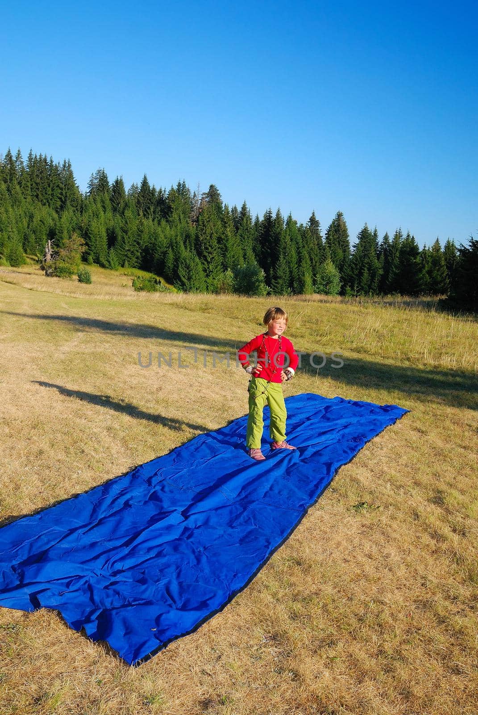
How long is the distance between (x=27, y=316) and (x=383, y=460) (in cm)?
1437

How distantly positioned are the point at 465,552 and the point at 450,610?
2.47 ft

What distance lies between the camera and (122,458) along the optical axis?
5.11 m

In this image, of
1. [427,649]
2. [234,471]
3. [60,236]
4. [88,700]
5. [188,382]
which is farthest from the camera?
[60,236]

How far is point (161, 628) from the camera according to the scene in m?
2.59

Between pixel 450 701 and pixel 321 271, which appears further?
pixel 321 271

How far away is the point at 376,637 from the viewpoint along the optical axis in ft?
8.59

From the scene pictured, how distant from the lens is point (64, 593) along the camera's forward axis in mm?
2859

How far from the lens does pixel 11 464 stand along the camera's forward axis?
4.73 metres

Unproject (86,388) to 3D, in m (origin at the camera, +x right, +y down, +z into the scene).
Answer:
(-2.62, 0.53, 7.79)

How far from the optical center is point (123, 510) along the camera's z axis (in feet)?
13.0

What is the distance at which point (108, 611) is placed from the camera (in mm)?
2701

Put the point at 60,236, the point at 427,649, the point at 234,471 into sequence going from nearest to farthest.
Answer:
the point at 427,649 < the point at 234,471 < the point at 60,236

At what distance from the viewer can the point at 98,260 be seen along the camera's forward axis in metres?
63.9

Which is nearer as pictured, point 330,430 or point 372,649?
point 372,649

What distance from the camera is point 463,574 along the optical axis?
3236 millimetres

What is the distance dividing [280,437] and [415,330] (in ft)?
32.4

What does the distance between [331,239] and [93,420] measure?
77.5 m

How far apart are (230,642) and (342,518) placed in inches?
67.7

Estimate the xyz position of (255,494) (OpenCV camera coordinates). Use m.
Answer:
(0.15, 1.31, 4.34)

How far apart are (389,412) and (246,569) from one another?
467 cm

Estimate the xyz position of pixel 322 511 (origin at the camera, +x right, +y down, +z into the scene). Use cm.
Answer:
(74, 138, 405)

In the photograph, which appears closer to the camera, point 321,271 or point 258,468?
point 258,468
